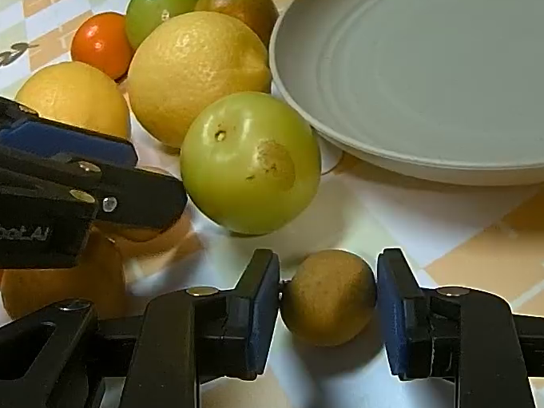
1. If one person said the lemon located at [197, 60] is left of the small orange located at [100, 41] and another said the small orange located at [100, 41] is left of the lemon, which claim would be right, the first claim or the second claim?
The second claim
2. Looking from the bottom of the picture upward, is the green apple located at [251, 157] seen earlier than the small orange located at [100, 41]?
Yes
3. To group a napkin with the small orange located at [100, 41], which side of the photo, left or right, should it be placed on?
Left
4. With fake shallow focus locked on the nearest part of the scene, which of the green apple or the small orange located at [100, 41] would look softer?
The small orange
